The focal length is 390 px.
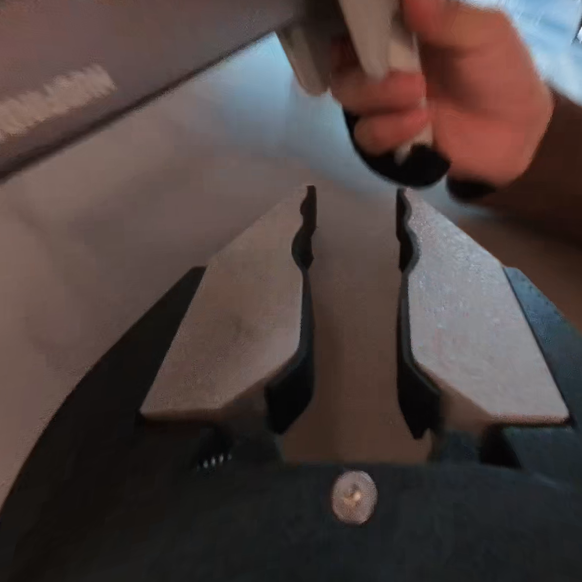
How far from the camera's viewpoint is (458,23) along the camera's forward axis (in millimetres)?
139

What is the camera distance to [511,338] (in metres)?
0.072

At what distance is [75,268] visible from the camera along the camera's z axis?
20.9 cm

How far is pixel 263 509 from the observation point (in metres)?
0.055

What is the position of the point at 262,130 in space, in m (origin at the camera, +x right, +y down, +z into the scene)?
(-0.019, -0.126, 0.289)

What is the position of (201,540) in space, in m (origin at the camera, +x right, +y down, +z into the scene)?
(-0.009, 0.028, 0.054)

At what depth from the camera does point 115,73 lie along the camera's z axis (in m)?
0.071

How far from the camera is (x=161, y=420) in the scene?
0.072 meters

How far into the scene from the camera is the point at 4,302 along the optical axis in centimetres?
19.7

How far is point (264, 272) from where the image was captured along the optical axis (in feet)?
0.314

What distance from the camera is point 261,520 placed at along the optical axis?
55mm
